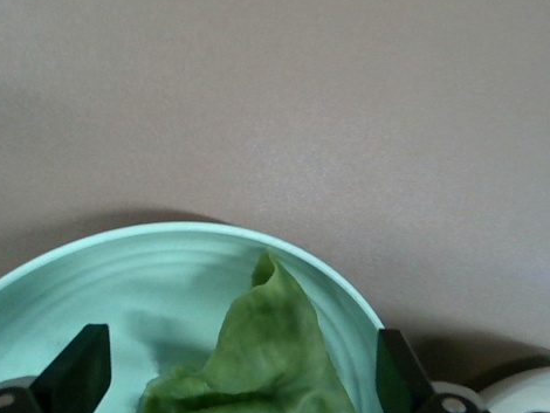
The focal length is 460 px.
The lateral and vertical move bringing the gripper in line with the lettuce @ (259, 362) is 0.5 centimeters to the right and 0.6 centimeters down.
